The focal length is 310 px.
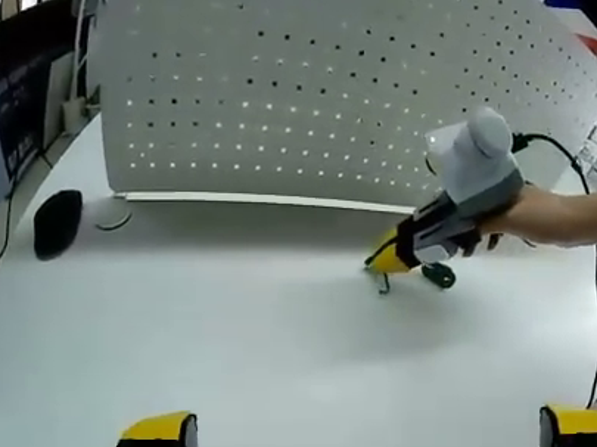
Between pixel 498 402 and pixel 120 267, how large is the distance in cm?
41.5

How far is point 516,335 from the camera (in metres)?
0.299

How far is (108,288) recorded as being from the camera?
0.265m

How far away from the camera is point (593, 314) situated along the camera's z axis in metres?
0.358

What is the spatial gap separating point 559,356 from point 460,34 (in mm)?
432

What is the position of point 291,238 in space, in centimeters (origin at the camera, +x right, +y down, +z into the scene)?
(-0.9, 1.7, 36.2)

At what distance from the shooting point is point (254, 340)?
0.840 ft

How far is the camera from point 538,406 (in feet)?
0.732

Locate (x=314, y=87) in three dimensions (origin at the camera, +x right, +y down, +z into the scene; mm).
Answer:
(11, -144, 311)

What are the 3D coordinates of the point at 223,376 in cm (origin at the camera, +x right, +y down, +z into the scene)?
(-6.6, 11.9, 22.5)

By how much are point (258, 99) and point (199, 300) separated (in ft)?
0.680

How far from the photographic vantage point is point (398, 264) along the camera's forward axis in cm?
30.1

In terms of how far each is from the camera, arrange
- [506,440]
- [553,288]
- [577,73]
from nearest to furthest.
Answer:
[506,440] < [577,73] < [553,288]

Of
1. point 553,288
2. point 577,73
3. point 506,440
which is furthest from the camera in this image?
point 553,288

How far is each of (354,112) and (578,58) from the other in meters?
0.357

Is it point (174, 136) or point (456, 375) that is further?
point (174, 136)

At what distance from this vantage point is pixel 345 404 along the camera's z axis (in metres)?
0.221

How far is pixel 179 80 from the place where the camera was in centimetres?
28.1

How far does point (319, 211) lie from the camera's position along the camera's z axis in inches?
16.12

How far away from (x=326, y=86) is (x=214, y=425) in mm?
329

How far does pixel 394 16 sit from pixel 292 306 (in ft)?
1.013

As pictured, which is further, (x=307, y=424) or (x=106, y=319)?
(x=106, y=319)

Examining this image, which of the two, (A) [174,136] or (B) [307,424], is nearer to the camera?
(B) [307,424]
